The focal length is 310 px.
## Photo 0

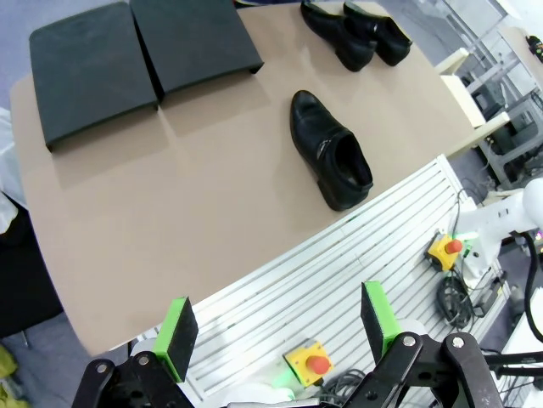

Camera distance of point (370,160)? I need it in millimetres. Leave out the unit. 667
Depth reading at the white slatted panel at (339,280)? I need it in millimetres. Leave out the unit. 709
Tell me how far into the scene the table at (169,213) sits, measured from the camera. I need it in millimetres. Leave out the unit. 502
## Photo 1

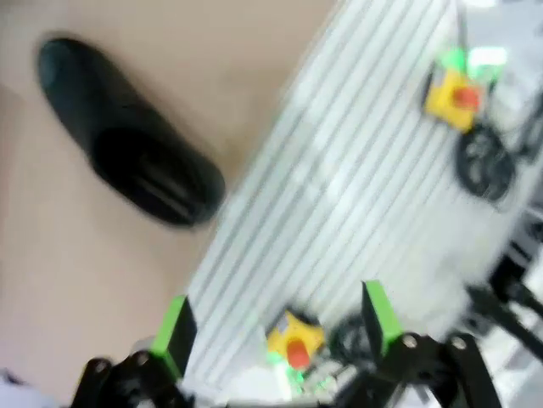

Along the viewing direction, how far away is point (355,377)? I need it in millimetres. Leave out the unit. 606
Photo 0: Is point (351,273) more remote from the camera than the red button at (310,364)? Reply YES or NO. YES
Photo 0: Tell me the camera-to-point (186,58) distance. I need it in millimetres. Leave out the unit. 514
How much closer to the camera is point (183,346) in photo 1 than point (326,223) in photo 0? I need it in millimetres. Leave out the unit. 464
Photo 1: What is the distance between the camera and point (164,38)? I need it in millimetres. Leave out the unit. 278
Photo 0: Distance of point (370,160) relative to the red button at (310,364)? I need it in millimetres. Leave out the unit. 452
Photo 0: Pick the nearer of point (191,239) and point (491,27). point (191,239)
